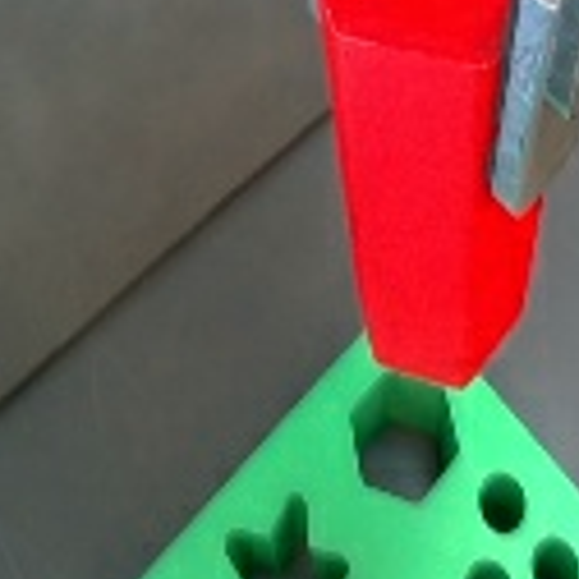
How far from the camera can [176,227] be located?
1.546 feet

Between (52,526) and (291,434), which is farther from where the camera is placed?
(52,526)

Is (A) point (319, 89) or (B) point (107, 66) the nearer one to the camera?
(B) point (107, 66)

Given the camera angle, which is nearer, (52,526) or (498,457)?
(498,457)

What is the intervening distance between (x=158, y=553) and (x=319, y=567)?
0.310 ft

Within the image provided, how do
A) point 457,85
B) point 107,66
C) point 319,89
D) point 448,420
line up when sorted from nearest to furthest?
point 457,85 < point 448,420 < point 107,66 < point 319,89

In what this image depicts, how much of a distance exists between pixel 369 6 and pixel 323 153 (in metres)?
0.370

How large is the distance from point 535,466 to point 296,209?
0.204m

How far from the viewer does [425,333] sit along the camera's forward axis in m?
0.174

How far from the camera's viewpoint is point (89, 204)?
0.444 meters

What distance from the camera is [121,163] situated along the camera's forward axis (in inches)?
17.66

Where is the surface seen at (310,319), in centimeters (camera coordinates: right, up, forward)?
(1.4, -1.3, 44.1)

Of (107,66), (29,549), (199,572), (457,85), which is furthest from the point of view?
(107,66)

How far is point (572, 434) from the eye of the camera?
1.288ft

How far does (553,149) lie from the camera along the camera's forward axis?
4.86 inches

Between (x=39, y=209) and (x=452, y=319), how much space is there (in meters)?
0.325

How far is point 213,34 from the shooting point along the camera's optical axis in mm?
460

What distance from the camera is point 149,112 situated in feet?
1.479

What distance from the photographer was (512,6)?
10.9cm

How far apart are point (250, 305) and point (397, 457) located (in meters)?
0.116

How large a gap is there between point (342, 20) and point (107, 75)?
1.114ft

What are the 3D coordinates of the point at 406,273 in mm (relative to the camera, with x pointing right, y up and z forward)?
(26, 3, 160)

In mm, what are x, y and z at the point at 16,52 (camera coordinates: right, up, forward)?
(-149, 98, 410)
